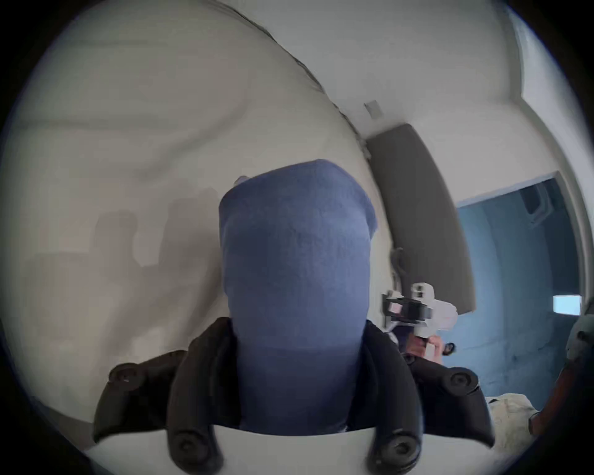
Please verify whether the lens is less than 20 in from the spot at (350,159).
No

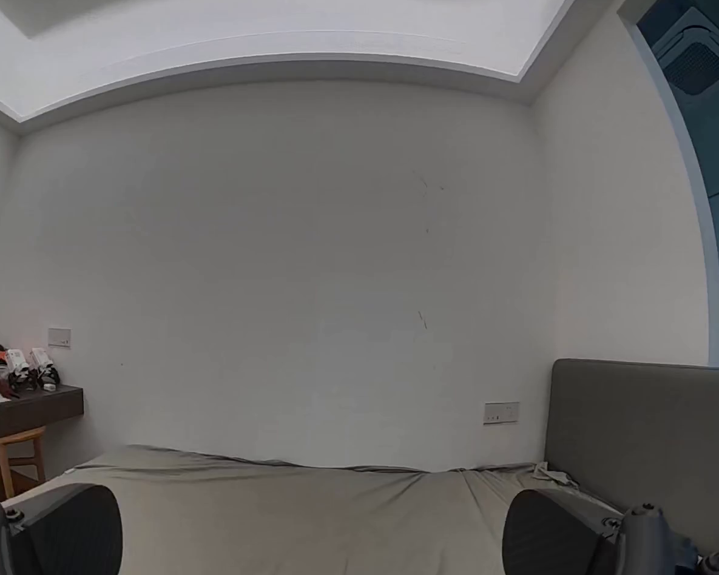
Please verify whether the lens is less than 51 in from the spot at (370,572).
Yes

